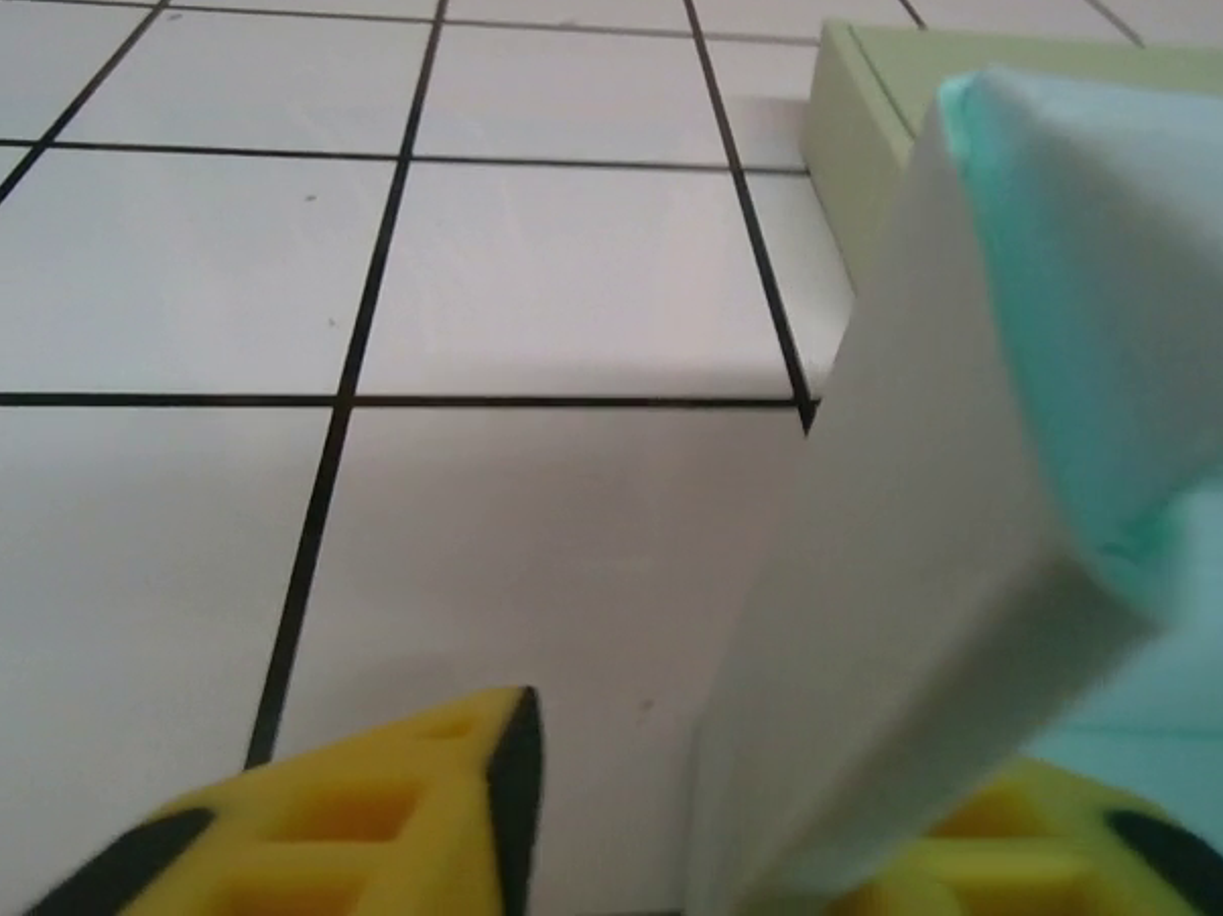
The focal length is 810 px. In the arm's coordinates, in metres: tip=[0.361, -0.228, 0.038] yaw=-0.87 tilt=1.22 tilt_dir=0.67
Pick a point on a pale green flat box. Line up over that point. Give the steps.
Pale green flat box: pixel (862, 116)
Going straight down, the gripper lands at: (632, 820)
Gap right in the picture ≈ 0.052 m
Gap up in the picture ≈ 0.156 m
Picture right, in the arm's axes = (cos(yaw), sin(yaw)) = (cos(-0.87), sin(-0.87)) = (0.645, -0.764)
Picture up, in the arm's axes = (-sin(yaw), cos(yaw)) = (0.764, 0.645)
Move = gap right × picture right + gap up × picture up = 0.052 × (0.645, -0.764) + 0.156 × (0.764, 0.645) = (0.153, 0.061) m
Target = tip + move = (0.361, -0.228) + (0.153, 0.061) = (0.514, -0.167) m
Length of the move = √(0.153² + 0.061²) = 0.165 m
Lined up before the move (within 0.02 m)? 0.165 ≥ 0.02, so no
